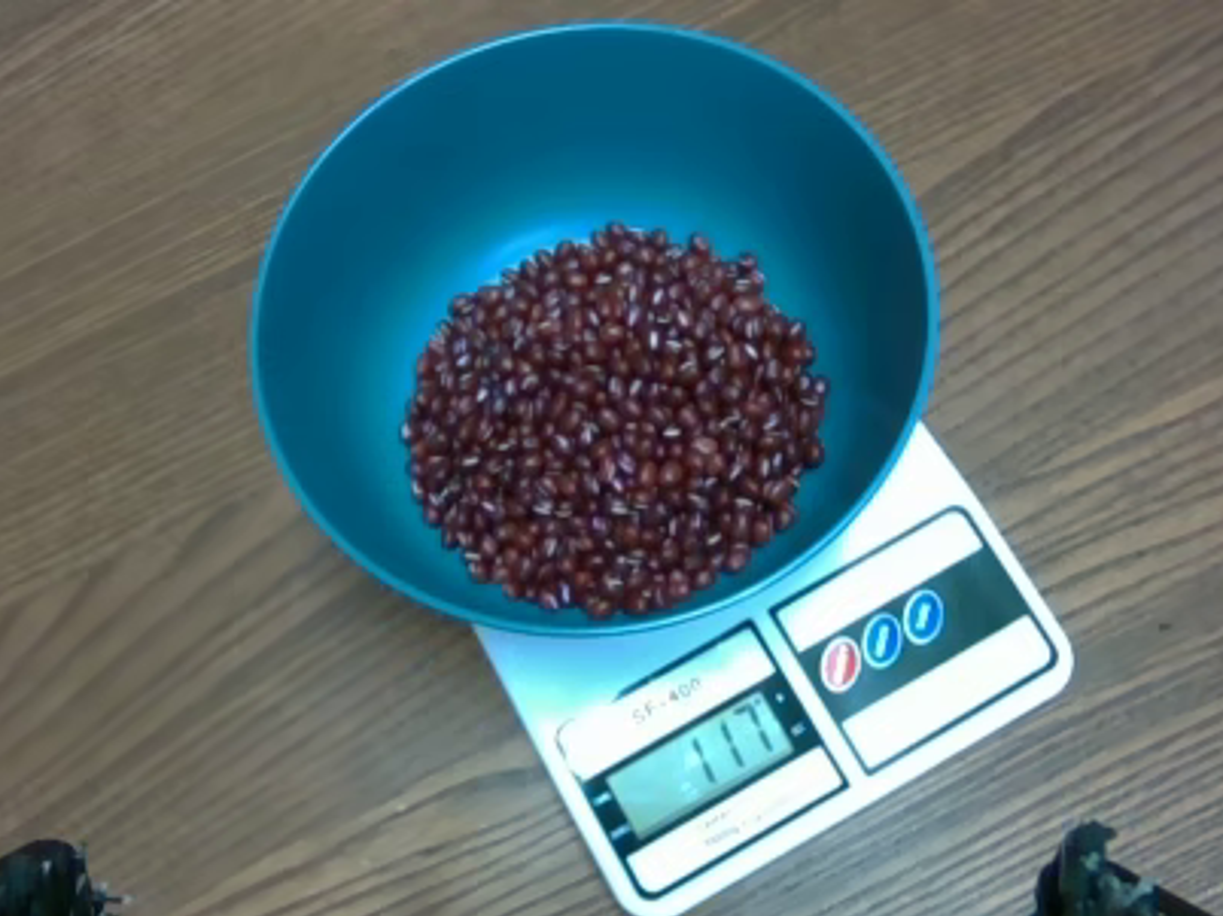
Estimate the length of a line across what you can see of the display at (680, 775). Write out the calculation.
Physical size: about 5.2 cm
Opposite edges: (620, 809), (777, 722)
Apparent size = sqrt((777 - 620)^2 + (809 - 722)^2) = 179 px
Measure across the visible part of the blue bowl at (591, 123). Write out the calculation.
Physical size: about 16.6 cm
Opposite edges: (250, 330), (935, 330)
Apparent size = 935 - 250 = 685 px
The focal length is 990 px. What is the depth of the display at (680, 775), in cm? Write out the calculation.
Depth = focal length * physical size / apparent size = 990 * 5.2 / 179 = 28.8 cm
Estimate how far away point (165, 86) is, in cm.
41.0
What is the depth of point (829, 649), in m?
0.292
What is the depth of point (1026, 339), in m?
0.337
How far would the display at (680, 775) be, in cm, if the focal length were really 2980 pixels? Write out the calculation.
Depth = focal length * physical size / apparent size = 2980 * 5.2 / 179 = 86.6 cm
